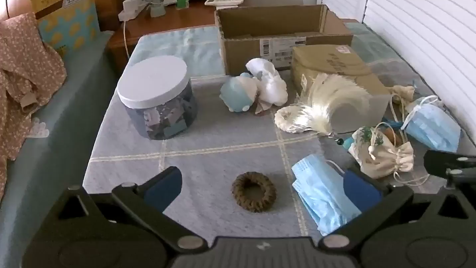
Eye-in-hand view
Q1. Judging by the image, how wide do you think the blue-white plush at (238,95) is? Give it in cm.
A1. 4.9 cm.

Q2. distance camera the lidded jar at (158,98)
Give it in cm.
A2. 26.7 cm.

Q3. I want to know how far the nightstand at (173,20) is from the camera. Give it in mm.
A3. 745 mm.

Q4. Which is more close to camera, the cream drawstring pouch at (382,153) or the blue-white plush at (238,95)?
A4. The cream drawstring pouch.

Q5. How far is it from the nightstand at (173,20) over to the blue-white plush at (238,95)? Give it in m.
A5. 0.575 m.

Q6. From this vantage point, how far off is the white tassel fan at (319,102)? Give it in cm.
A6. 27.0 cm.

